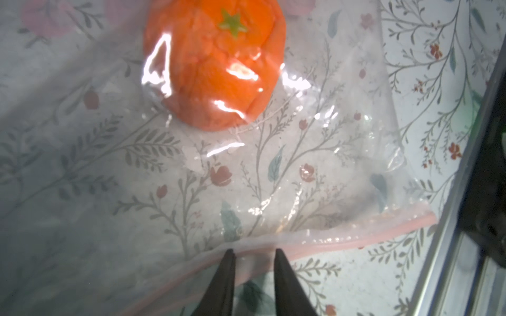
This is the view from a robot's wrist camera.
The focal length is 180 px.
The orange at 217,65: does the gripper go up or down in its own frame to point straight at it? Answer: up
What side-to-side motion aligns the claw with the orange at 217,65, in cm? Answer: left: 1.6 cm
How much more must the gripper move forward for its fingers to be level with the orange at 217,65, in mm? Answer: 23 mm
